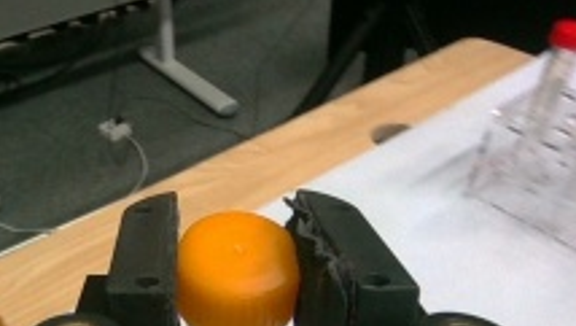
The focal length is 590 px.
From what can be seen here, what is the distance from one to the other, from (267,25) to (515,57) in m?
1.638

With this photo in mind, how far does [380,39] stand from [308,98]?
254 millimetres

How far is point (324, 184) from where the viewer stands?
1.576 ft

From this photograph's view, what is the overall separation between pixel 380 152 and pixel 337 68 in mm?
1195

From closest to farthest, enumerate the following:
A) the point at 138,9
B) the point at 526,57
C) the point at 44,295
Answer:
the point at 44,295 → the point at 526,57 → the point at 138,9

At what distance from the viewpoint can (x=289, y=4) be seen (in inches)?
96.33

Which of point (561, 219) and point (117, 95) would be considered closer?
point (561, 219)

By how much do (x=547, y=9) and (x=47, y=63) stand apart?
58.10 inches

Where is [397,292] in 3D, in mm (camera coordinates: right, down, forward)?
(13, 16, 76)

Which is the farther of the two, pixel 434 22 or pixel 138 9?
pixel 138 9

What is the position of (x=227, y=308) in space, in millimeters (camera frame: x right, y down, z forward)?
(-9, 22, 86)

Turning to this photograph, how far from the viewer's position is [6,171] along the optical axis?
1.467 meters

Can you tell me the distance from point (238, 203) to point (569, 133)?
0.237m

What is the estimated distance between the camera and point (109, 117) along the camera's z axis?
170.4 centimetres

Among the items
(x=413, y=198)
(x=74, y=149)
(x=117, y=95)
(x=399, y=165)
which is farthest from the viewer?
(x=117, y=95)

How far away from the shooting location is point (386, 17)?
1671mm

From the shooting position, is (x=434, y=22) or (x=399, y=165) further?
(x=434, y=22)

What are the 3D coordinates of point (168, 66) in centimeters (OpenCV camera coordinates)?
(-38.9, -31.3, 189.5)

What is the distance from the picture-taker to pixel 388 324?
7.7 cm

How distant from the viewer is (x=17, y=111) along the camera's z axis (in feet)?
5.606

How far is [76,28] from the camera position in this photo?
2.178 meters

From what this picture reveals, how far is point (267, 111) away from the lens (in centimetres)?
176.4

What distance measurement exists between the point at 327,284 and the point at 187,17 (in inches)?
92.47
